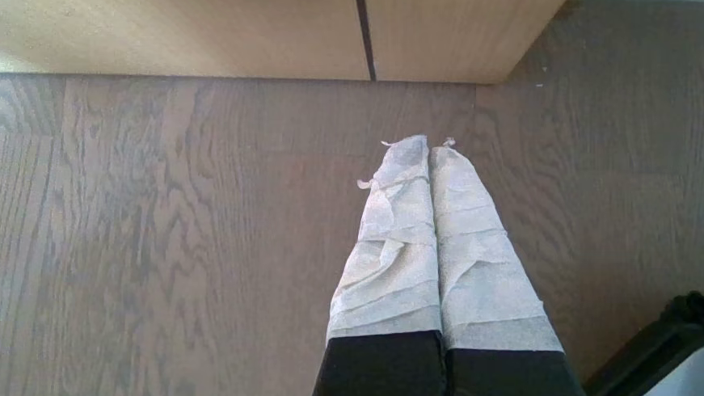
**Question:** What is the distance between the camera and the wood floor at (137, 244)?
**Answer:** 66.9 cm

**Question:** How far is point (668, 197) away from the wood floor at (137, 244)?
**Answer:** 65.8 cm

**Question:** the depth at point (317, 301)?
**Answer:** 64.7 cm

